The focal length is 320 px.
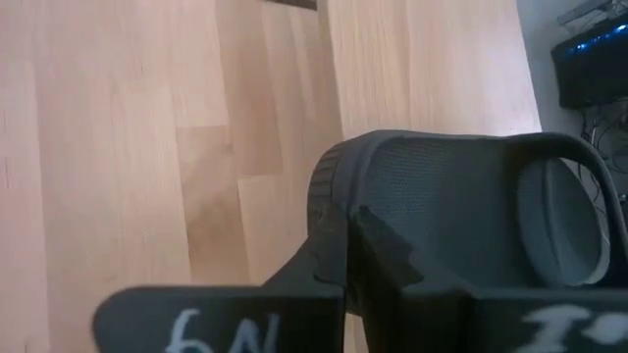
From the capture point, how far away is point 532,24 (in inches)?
89.16

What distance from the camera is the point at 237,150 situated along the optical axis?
0.294m

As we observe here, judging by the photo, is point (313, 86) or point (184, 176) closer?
point (184, 176)

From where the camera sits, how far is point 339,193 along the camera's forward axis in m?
0.117

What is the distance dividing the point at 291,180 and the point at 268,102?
81 millimetres

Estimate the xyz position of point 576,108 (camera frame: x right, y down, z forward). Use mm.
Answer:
(1921, -490, 2302)

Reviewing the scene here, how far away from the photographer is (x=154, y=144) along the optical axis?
26.3cm

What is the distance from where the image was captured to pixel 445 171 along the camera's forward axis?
0.164m

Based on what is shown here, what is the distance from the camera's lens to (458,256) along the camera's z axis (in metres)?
0.159

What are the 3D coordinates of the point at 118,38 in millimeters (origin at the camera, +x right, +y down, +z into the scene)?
(-162, -114, 264)

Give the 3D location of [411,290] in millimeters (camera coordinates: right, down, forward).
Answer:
(18, 21, 57)

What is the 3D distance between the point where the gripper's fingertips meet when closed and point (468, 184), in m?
0.095

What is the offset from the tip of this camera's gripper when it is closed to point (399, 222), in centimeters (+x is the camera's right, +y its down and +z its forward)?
(2.9, 0.3, 3.7)

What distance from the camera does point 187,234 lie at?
0.262 metres

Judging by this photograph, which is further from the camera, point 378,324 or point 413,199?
point 413,199

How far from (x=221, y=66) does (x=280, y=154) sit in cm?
10.0

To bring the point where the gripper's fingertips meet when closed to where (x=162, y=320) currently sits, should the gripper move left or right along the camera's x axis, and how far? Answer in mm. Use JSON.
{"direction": "left", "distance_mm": 27}

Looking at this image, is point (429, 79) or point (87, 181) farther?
point (87, 181)

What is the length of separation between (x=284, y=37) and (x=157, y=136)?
167 millimetres

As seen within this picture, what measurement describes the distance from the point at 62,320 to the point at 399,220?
0.776 feet

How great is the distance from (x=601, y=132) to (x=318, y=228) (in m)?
3.193

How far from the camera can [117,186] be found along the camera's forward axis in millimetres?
245

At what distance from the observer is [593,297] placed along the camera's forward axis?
0.119 feet

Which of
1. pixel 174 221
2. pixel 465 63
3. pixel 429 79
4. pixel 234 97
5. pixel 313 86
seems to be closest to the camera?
pixel 429 79

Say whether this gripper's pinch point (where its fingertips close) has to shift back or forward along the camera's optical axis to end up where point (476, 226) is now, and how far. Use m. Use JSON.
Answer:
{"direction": "forward", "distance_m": 0.058}

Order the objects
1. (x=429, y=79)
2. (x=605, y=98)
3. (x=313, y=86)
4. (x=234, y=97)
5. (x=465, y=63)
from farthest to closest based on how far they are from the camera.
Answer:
(x=605, y=98), (x=313, y=86), (x=234, y=97), (x=465, y=63), (x=429, y=79)

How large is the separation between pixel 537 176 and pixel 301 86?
22.7 cm
